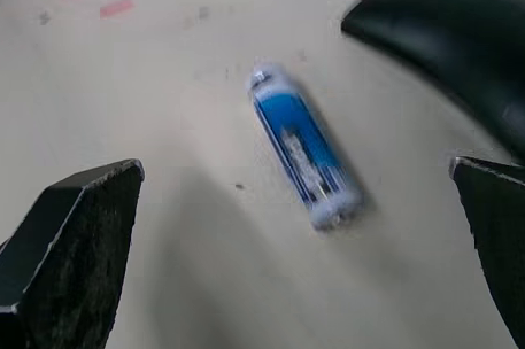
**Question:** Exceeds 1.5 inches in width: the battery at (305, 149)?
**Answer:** No

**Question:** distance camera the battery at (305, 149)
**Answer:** 122 millimeters

